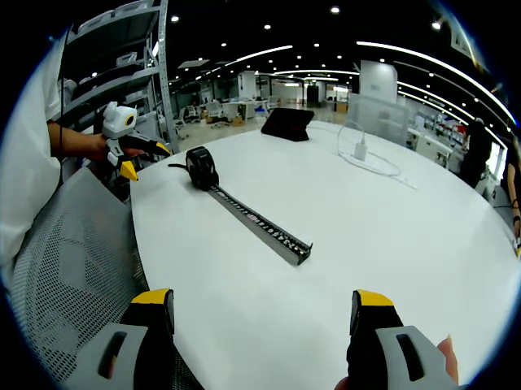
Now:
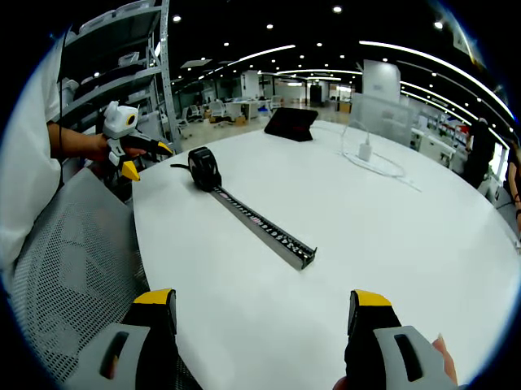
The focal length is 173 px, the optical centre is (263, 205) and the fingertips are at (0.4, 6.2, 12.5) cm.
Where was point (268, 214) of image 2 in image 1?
[265, 212]
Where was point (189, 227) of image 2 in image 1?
[185, 224]
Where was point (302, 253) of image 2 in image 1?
[298, 250]
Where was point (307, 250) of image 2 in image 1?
[303, 246]
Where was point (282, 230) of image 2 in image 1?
[278, 227]
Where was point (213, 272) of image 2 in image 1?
[210, 269]
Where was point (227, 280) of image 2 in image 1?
[223, 277]
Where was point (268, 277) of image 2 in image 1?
[266, 276]
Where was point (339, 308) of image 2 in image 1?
[339, 307]
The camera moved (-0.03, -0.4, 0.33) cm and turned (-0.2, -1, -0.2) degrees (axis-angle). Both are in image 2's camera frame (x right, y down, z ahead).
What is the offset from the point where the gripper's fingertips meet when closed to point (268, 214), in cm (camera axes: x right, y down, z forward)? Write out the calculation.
In image 1: (265, 212)
Lens distortion: small
With the camera's turn undone = (265, 212) rotated by (0.2, 1, 0.2) degrees = (268, 211)
Shift in y = 211 - 214 = -3 px, too small to triangulate
Depth: about 27.5 cm
Right of the camera = (x - centre x) * depth / focal length = (268 - 263) * 27.5 / 173 = 0.8 cm
Down from the camera = (y - centre y) * depth / focal length = (214 - 205) * 27.5 / 173 = 1.4 cm
Offset = (right, down, depth) - fingertips = (0.8, 1.4, 27.5) - (0.4, 6.2, 12.5) = (0.4, -4.8, 15.0) cm
Between the fingers? no
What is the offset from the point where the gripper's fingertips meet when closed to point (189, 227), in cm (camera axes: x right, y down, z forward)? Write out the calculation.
In image 1: (185, 224)
Lens distortion: small
With the camera's turn undone = (185, 224) rotated by (0.2, 1, 0.2) degrees = (189, 223)
Shift in y = 223 - 227 = -4 px, too small to triangulate
Depth: about 26.0 cm
Right of the camera: about -12.0 cm
Down from the camera: about 3.6 cm
Offset = (right, down, depth) - fingertips = (-12.0, 3.6, 26.0) - (0.4, 6.2, 12.5) = (-12.4, -2.6, 13.5) cm
Between the fingers? no
